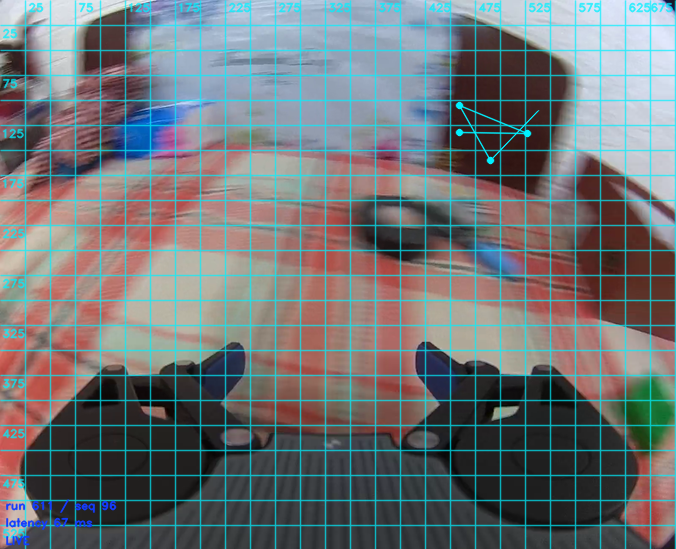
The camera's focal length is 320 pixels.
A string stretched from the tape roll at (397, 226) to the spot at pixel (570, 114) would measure 16 in.
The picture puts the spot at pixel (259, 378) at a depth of 6 in.
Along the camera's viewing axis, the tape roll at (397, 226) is 10 in out.
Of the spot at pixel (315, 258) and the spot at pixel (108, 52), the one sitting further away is the spot at pixel (108, 52).
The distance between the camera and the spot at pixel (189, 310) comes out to 7 in.
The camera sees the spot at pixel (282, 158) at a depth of 15 in.
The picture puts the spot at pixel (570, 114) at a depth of 14 in.
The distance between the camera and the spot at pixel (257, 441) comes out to 2 in.
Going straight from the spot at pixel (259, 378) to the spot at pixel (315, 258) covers 4 in.
